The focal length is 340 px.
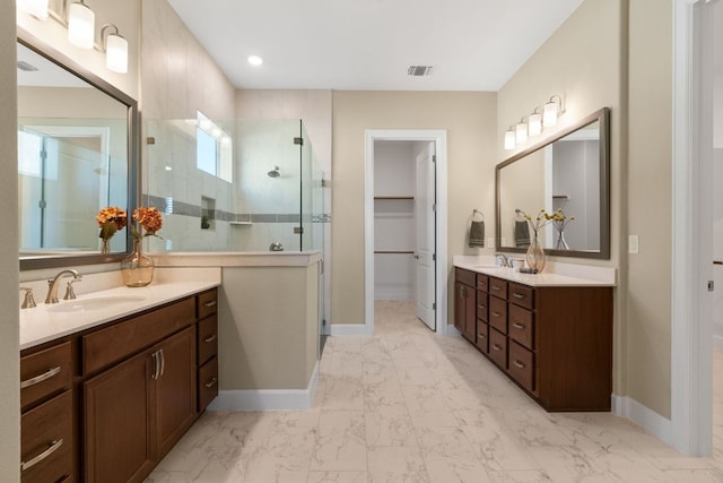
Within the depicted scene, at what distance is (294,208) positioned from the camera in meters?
2.88

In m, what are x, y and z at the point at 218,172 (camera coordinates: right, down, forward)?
(-1.34, -0.65, 3.19)

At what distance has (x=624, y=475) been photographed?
1.62m

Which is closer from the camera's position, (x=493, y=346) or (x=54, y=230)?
(x=54, y=230)

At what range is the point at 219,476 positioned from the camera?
1.61 metres

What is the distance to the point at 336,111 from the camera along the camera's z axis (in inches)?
157

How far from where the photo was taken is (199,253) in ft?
7.39

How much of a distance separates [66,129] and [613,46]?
3240 millimetres

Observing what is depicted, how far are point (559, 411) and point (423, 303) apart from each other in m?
2.45

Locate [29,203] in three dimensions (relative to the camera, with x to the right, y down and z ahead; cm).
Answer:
(-148, -17, 152)

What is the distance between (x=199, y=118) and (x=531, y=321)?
320 cm

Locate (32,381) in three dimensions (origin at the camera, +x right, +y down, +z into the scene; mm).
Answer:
(-916, 390, 944)

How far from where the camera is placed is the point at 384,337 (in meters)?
3.92

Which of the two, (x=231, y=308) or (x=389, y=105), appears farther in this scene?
(x=389, y=105)

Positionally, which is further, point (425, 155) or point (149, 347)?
point (425, 155)

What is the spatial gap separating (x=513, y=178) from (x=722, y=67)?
229cm

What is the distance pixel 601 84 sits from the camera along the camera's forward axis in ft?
7.67

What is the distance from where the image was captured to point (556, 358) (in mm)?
2221

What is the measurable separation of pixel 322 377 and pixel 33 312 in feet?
6.35

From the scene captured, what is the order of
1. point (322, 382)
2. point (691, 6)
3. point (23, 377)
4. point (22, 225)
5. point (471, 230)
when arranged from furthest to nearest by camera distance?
point (471, 230) → point (322, 382) → point (691, 6) → point (22, 225) → point (23, 377)

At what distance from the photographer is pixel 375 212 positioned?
6324 mm

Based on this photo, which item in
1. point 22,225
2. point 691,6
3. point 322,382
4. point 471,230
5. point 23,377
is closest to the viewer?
point 23,377

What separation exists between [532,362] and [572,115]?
1.91 metres
